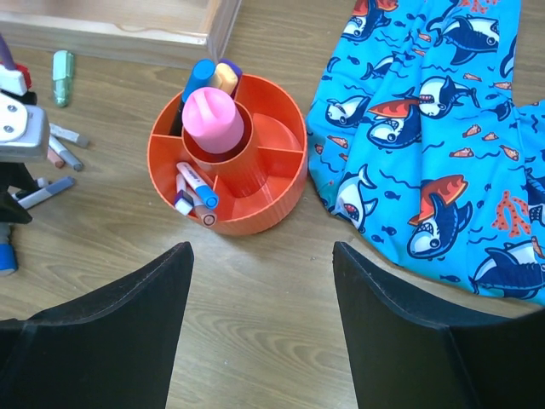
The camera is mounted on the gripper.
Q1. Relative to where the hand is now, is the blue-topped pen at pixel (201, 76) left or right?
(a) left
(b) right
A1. (a) left

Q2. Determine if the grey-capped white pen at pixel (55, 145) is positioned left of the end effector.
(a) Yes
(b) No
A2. (a) Yes

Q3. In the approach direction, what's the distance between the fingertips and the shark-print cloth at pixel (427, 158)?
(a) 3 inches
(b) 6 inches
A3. (b) 6 inches

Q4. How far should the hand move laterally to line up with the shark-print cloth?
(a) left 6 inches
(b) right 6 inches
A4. (b) right 6 inches

